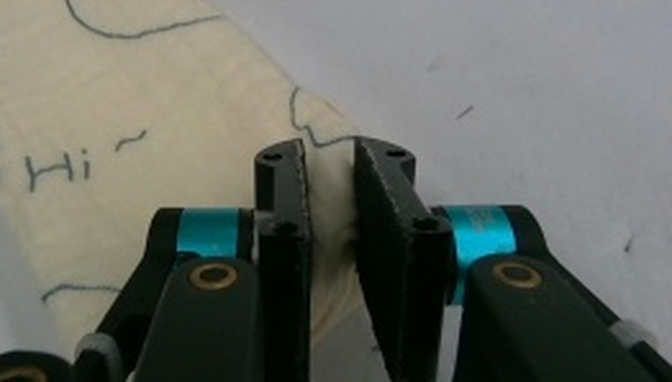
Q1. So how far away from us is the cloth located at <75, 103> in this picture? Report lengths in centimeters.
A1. ~13.1 cm

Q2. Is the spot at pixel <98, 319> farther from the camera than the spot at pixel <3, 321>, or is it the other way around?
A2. The spot at pixel <3, 321>

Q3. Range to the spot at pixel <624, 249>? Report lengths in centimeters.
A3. ~11.5 cm

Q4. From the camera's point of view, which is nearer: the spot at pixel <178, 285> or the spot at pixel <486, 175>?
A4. The spot at pixel <178, 285>

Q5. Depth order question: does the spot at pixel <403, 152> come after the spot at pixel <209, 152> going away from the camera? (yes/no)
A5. No

